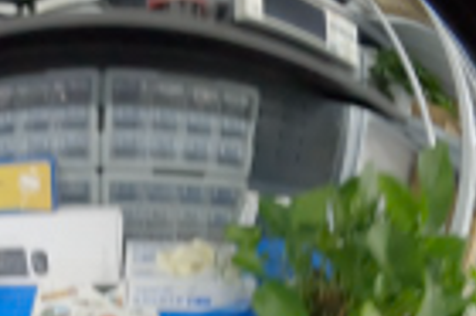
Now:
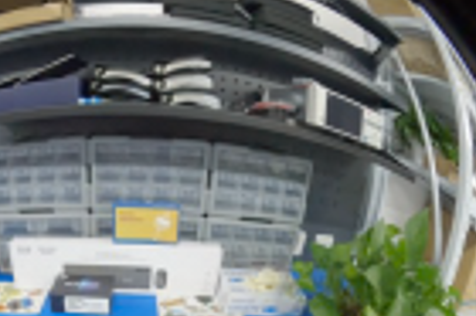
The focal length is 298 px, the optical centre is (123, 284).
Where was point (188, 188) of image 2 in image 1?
[72, 134]
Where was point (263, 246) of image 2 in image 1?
[192, 210]
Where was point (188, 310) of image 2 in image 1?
[76, 306]
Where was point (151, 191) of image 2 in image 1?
[22, 145]
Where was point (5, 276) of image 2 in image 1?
out of view
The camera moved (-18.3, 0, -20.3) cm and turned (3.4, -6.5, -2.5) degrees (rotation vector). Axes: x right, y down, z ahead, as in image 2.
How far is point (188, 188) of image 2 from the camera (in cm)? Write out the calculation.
Same point in image 1: (72, 134)
Lens distortion: too large to triangulate
Depth ≈ 69.1 cm
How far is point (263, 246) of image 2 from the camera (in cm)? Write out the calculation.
Same point in image 1: (192, 210)
Lens distortion: too large to triangulate
Depth ≈ 75.7 cm
